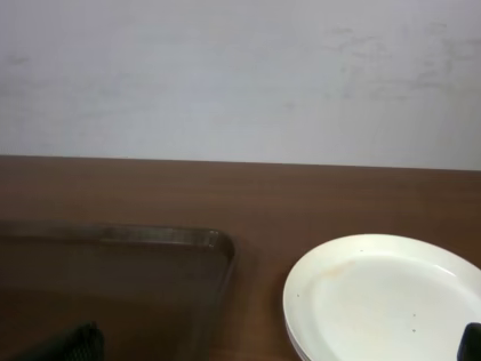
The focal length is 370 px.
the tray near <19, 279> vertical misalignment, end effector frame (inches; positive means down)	6.2
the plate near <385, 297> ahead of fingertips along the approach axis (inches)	8.0
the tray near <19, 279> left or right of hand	left
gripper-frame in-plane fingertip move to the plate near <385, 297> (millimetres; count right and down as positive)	96, 148
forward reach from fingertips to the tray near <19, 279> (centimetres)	23.9
